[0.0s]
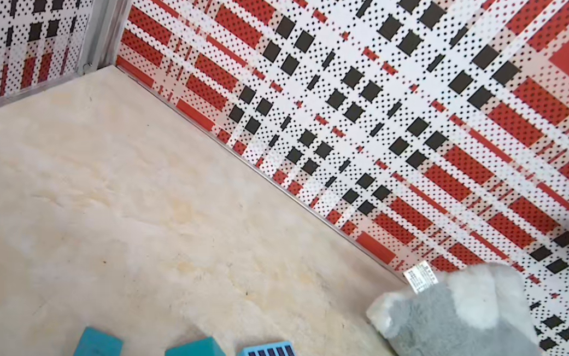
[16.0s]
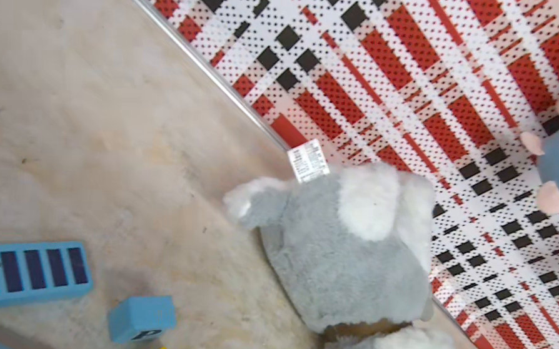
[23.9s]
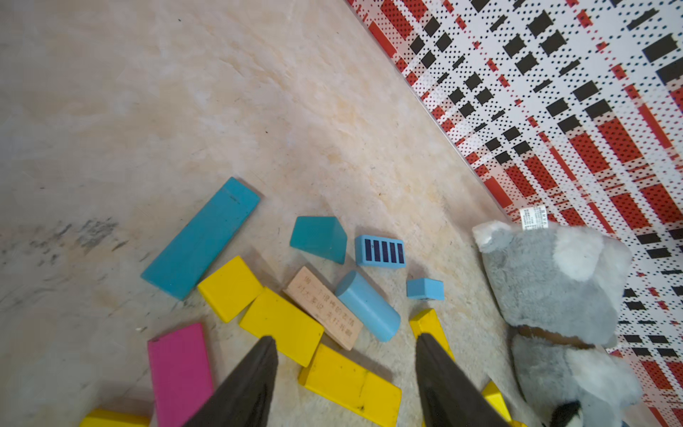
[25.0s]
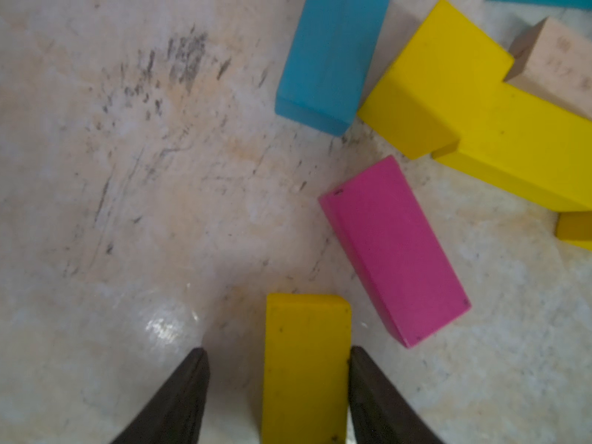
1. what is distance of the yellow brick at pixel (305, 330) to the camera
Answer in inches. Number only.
3.4
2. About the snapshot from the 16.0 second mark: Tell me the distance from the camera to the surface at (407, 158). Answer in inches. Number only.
21.2
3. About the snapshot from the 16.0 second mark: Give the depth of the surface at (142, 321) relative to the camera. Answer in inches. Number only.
9.5
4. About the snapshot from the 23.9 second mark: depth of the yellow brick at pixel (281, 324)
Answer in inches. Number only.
7.1
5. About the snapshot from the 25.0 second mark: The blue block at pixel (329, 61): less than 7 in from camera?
Yep.
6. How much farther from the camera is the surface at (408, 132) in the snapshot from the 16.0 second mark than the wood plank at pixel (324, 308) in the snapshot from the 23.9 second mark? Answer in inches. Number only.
12.4
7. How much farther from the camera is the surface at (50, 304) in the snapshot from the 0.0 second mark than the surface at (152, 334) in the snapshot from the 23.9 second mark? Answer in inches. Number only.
3.5
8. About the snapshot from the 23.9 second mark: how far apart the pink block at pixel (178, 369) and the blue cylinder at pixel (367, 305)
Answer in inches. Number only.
5.4
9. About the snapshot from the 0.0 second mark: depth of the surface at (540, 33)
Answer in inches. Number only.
19.2
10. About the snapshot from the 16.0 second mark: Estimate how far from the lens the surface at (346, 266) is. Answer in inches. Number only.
12.4
